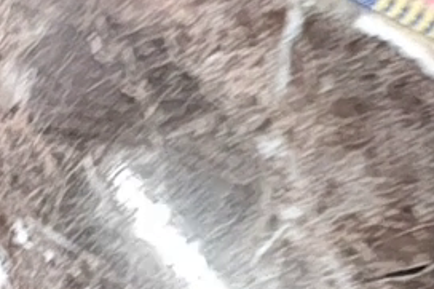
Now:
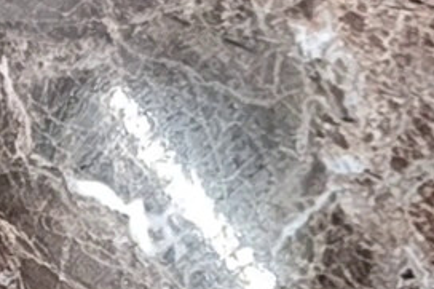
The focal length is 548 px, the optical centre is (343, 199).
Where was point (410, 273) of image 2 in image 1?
[329, 272]
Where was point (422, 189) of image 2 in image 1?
[333, 224]
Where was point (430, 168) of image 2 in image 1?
[336, 212]
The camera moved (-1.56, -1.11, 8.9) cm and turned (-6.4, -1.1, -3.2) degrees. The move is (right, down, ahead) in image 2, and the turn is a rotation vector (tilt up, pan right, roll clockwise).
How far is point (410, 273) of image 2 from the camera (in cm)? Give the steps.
In image 1: (329, 272)
Lens distortion: small
Without the rotation = (329, 272) rotated by (6.4, 1.1, 3.2) degrees = (337, 210)
Shift in x = 337 - 410 = -73 px
Pixels from centre = 337 - 343 = -6 px
Depth = (focal length · move right - pixels from centre · move ahead) / shift = (548 · (-1.56) - (-6) · 8.9) / (-73) = (-854.88 - (-53.4)) / (-73) = -801.48 / (-73) = 11.0 cm
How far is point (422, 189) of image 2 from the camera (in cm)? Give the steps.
In image 1: (333, 224)
Lens distortion: small
Without the rotation = (333, 224) rotated by (6.4, 1.1, 3.2) degrees = (344, 162)
Shift in x = 344 - 422 = -78 px
Pixels from centre = 344 - 343 = 1 px
Depth = (focal length · move right - pixels from centre · move ahead) / shift = (548 · (-1.56) - 1 · 8.9) / (-78) = (-854.88 - 8.9) / (-78) = -863.78 / (-78) = 11.1 cm
